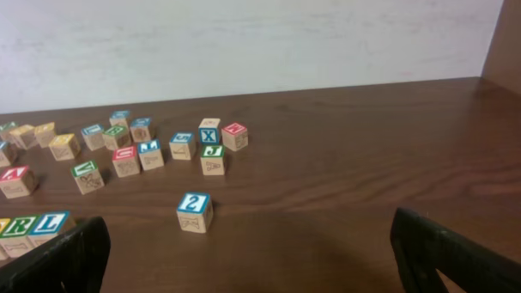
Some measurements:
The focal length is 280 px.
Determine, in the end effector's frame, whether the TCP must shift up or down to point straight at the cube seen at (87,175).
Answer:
down
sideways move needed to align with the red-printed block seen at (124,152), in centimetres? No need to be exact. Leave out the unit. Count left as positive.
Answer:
+17
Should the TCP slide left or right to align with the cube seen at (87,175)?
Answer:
left
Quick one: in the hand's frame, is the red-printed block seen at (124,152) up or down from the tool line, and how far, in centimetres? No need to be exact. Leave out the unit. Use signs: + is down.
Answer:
+11
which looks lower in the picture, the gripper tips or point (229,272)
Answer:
point (229,272)
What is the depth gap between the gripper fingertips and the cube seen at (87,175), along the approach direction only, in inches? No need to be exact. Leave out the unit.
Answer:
9
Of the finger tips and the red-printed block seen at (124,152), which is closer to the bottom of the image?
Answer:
the finger tips
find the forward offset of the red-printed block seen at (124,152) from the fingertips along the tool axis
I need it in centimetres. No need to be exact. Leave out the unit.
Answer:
28
